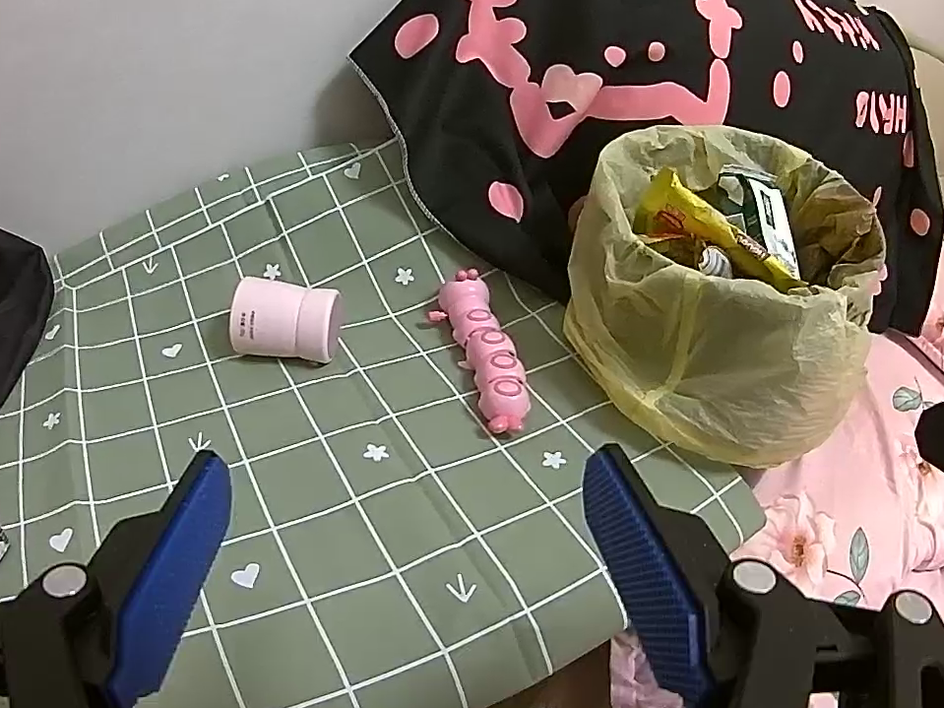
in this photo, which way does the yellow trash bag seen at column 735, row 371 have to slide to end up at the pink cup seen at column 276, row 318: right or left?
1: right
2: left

2

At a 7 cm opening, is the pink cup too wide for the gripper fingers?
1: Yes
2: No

2

